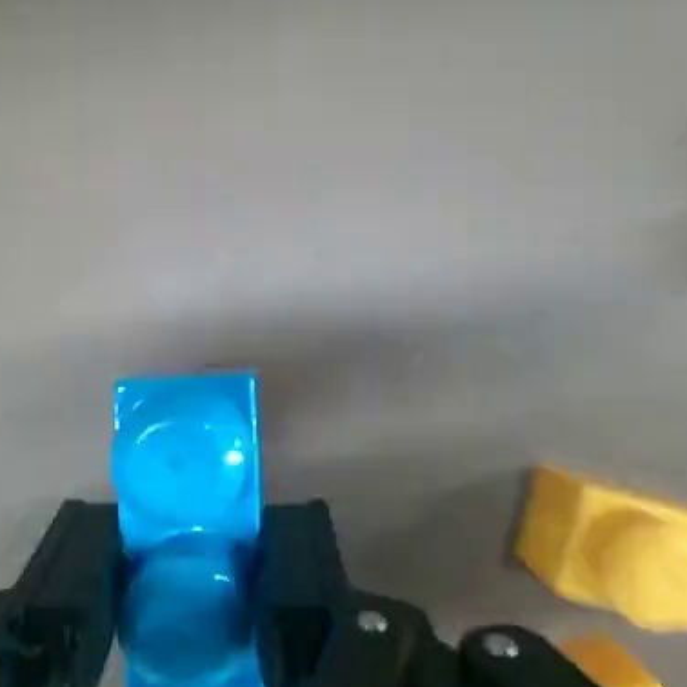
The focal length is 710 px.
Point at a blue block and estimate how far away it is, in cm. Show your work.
Pixel: (188, 486)
Edge pixels: (131, 561), (251, 556)
Size in the image = sqrt((251 - 131)^2 + (561 - 556)^2) = 120 px
Actual size ≈ 2.1 cm
Depth = focal length * actual size / size in the image = 710 * 2.1 / 120 = 12.4 cm
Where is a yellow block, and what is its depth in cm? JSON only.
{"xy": [673, 567], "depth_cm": 17.1}
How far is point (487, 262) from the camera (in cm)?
23.1
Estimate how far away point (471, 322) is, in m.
0.231
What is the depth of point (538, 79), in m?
0.233
